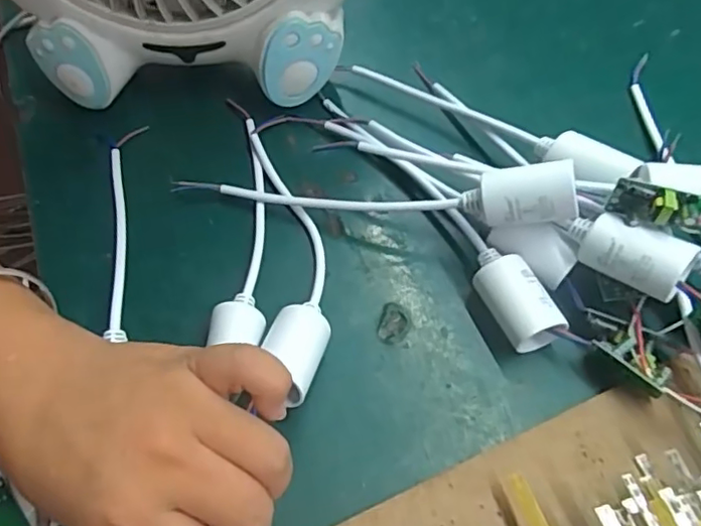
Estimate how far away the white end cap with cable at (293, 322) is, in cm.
32.1
